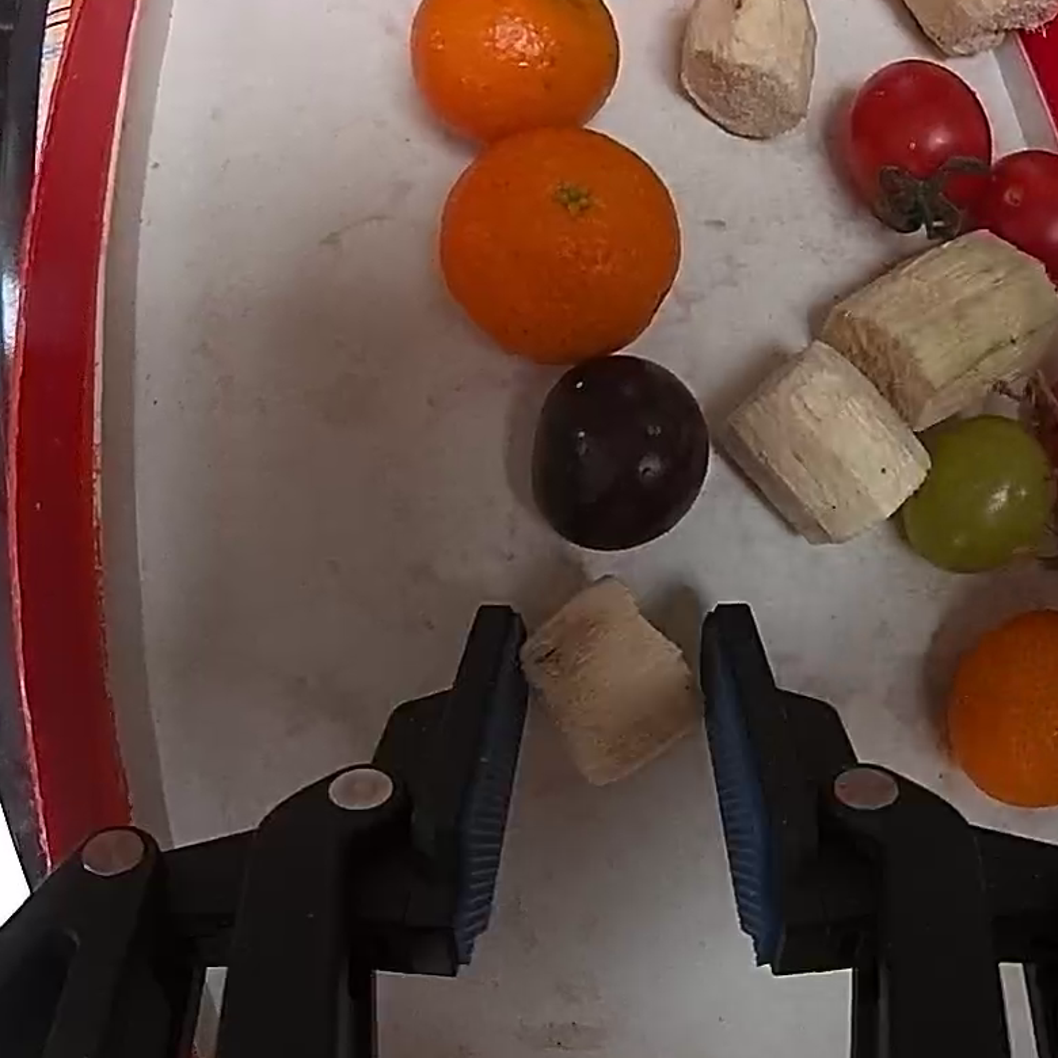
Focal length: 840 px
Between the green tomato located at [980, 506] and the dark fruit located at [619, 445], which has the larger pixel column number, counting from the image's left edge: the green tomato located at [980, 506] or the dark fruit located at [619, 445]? The green tomato.
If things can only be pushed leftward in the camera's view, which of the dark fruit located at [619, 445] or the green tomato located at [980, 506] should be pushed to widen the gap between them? The dark fruit.
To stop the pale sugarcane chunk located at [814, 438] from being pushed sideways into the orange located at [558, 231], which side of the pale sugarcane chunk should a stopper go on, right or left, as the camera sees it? Left.
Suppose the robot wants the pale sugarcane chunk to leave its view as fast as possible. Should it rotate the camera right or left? Left.
